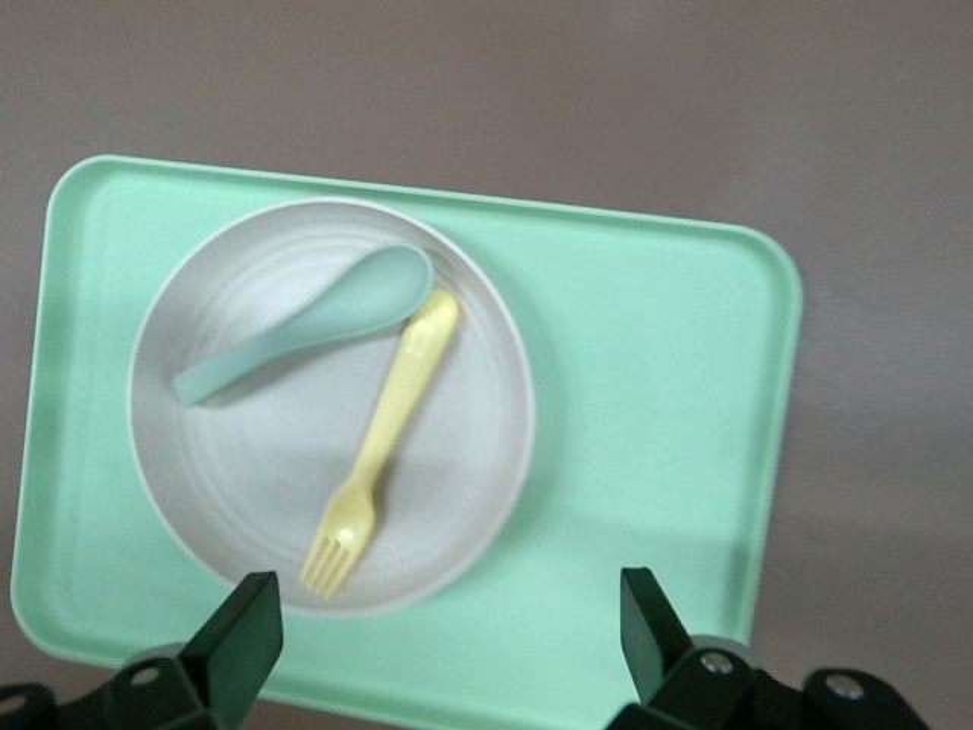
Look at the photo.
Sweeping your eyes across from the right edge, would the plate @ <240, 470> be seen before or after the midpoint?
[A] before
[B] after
B

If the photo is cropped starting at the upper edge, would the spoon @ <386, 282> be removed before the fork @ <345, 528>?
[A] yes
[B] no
A

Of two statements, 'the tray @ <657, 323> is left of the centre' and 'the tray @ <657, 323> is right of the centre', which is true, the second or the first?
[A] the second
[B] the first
A

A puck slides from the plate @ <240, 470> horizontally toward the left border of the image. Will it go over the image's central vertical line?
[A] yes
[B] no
B

